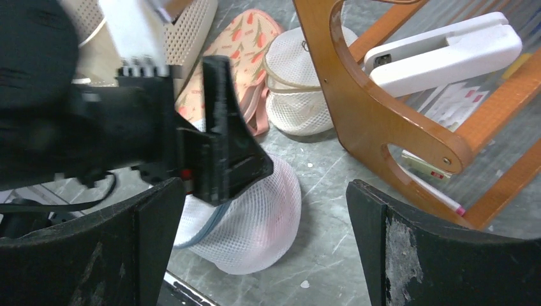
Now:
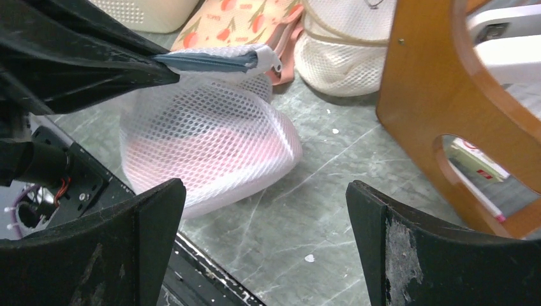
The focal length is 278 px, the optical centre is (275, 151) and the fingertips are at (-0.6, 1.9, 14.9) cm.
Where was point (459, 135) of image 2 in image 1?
[390, 142]
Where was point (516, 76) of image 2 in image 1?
[403, 88]
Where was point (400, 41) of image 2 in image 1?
[325, 81]
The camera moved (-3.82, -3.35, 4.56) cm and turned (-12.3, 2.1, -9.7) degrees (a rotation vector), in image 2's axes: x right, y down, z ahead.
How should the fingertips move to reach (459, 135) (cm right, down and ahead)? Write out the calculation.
In image 1: (390, 142)
Lens distortion: small
Without the rotation = (390, 142) rotated by (12.3, -2.1, 9.7) degrees = (386, 101)
Shift in x = 386 − 459 = -73 px
Pixels from centre = 386 − 275 = 111 px
Depth = (focal length × move right − pixels from centre × move ahead) / shift = (278 × (-3.82) − 111 × 4.56) / (-73) = (-1061.96 − 506.16) / (-73) = -1568.12 / (-73) = 21.5 cm
Right of the camera ≈ 14.4 cm
Down from the camera ≈ -1.3 cm
Offset = (right, down, depth) − fingertips = (14.4, -1.3, 21.5) − (-0.6, 1.9, 14.9) = (15.0, -3.2, 6.6) cm
Would closing now pinch that exact spot? no
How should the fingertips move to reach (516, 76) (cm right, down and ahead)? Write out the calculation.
In image 1: (403, 88)
Lens distortion: small
Without the rotation = (403, 88) rotated by (12.3, -2.1, 9.7) degrees = (413, 47)
Shift in x = 413 − 516 = -103 px
Pixels from centre = 413 − 275 = 138 px
Depth = (focal length × move right − pixels from centre × move ahead) / shift = (278 × (-3.82) − 138 × 4.56) / (-103) = (-1061.96 − 629.28) / (-103) = -1691.24 / (-103) = 16.4 cm
Right of the camera ≈ 14.4 cm
Down from the camera ≈ -4.5 cm
Offset = (right, down, depth) − fingertips = (14.4, -4.5, 16.4) − (-0.6, 1.9, 14.9) = (15.0, -6.4, 1.5) cm
Would closing now pinch that exact spot? no
